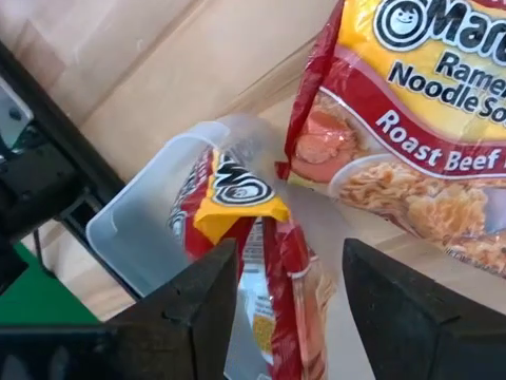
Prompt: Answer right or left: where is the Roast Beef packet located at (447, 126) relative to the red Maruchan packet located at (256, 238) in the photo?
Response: right

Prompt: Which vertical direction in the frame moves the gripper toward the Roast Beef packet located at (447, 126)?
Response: up

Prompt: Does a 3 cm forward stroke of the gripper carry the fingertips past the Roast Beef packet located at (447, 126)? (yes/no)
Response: no

